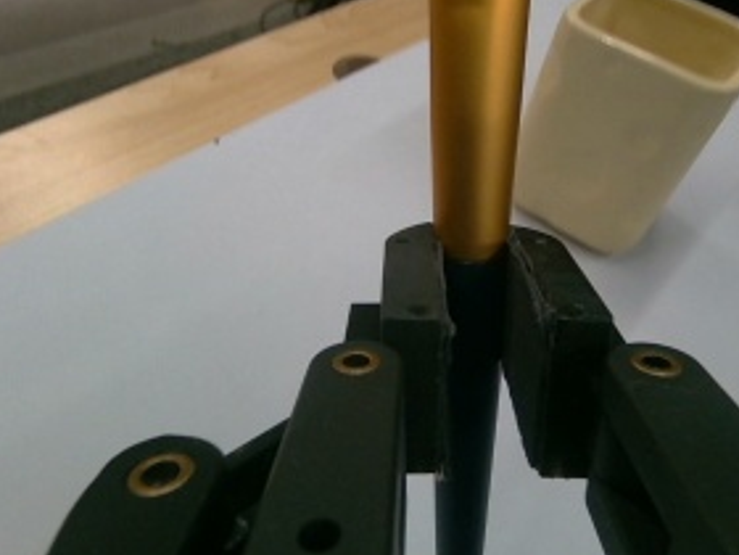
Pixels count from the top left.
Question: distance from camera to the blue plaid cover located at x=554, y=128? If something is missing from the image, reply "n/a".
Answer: n/a

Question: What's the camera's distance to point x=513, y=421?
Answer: Around 24 cm.

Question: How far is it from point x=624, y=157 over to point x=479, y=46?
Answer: Looks like 21 cm.

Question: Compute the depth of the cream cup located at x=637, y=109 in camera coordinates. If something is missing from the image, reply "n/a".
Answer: I'd estimate 24 cm.

